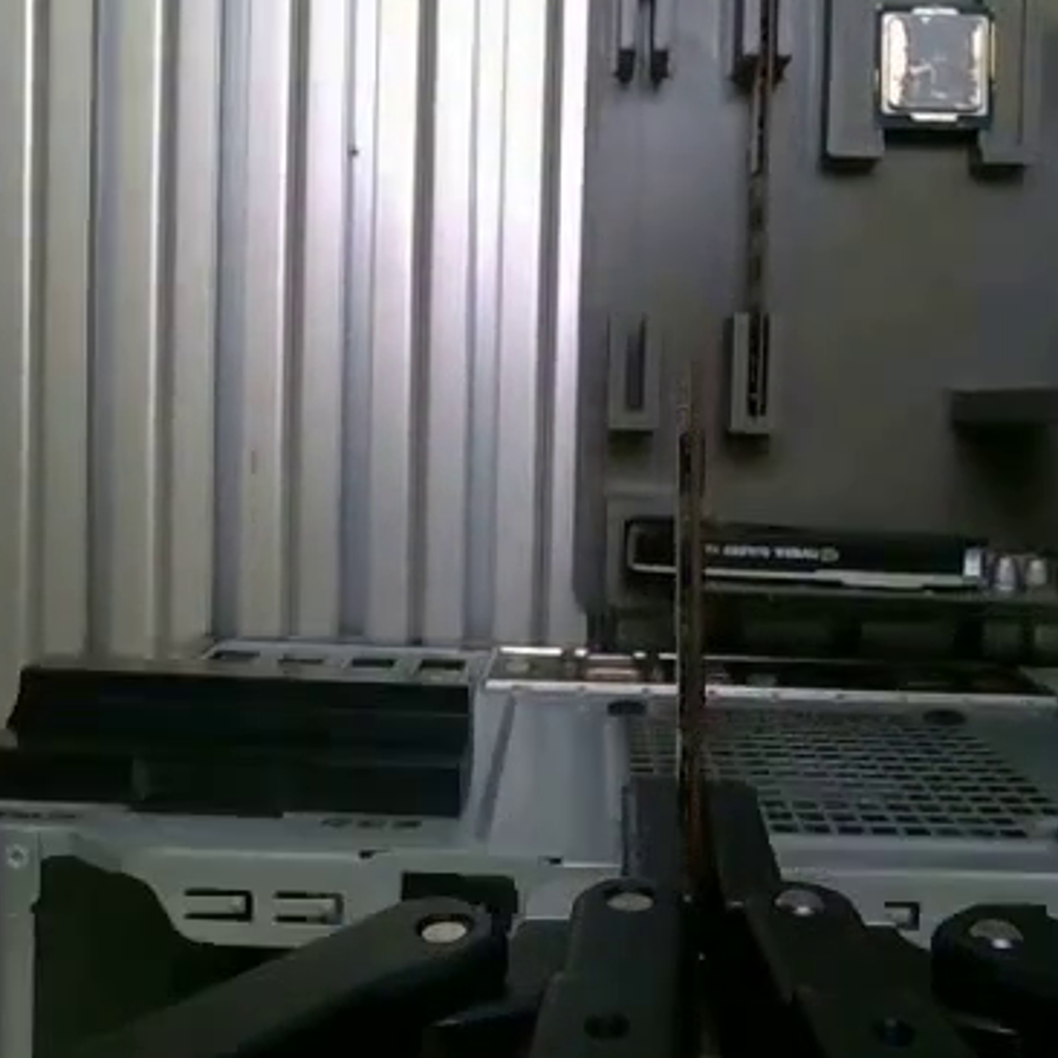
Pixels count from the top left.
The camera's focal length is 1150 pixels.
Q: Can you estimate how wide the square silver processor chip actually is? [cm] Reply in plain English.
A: The square silver processor chip: about 3.4 cm.
